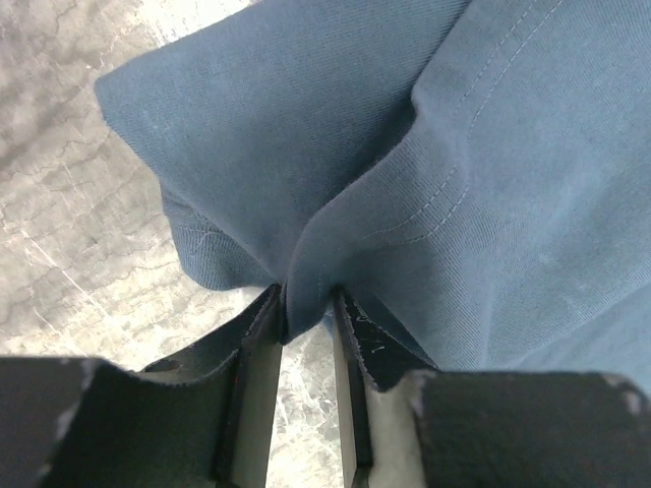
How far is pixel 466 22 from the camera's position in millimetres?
106

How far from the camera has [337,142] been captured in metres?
0.119

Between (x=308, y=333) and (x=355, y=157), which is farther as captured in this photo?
(x=308, y=333)

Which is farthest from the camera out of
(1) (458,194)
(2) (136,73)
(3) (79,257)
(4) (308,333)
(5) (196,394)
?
(4) (308,333)

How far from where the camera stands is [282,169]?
0.120m

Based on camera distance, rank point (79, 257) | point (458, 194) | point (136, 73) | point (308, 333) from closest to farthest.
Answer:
point (136, 73) < point (458, 194) < point (79, 257) < point (308, 333)

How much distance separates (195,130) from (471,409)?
0.305ft

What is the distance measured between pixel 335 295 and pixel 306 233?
2.4 cm

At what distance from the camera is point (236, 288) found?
0.145m

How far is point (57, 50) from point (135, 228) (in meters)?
0.057

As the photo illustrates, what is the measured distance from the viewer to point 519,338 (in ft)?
0.519

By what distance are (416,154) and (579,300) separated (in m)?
0.091

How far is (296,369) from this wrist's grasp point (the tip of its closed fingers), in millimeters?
46

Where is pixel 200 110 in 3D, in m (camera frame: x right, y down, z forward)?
(-0.031, -0.034, 0.100)

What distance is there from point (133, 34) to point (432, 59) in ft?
0.274

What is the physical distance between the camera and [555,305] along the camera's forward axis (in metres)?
0.150

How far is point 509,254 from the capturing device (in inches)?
5.45

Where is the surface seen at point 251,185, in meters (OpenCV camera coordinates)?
(-0.022, -0.018, 0.119)

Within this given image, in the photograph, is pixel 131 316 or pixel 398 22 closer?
pixel 398 22

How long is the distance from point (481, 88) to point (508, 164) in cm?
2.5

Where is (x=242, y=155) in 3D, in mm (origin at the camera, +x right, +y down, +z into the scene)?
(-23, -26, 112)

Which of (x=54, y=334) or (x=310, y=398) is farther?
(x=310, y=398)

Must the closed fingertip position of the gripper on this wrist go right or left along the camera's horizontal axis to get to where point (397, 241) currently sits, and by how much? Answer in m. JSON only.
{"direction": "right", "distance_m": 0.029}

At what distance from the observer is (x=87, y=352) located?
16.4 centimetres

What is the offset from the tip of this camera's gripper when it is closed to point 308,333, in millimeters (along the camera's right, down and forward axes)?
(0, 19, 17)

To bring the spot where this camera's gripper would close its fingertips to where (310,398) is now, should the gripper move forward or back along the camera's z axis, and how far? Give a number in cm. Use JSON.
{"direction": "forward", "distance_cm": 3.6}

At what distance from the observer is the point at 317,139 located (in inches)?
4.62
